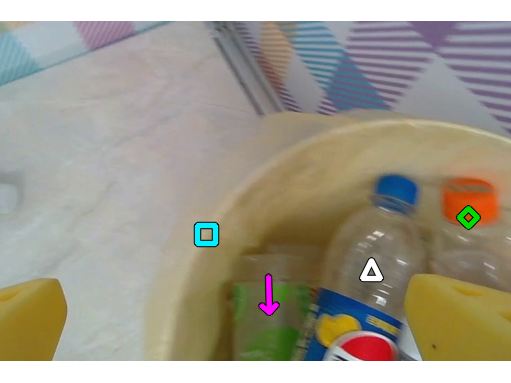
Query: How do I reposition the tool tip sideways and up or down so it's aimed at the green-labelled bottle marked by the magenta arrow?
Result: Move 30 millimetres to the right and 148 millimetres down to align with the green-labelled bottle marked by the magenta arrow.
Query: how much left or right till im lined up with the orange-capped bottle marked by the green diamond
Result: Close to 148 millimetres to the right.
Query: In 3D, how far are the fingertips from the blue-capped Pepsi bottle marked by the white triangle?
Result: About 167 millimetres.
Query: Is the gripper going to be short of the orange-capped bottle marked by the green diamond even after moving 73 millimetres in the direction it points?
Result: Yes
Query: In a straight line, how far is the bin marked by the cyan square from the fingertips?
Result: Distance is 77 millimetres.
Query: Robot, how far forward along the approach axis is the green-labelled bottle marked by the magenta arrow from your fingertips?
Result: 120 millimetres along the approach axis.
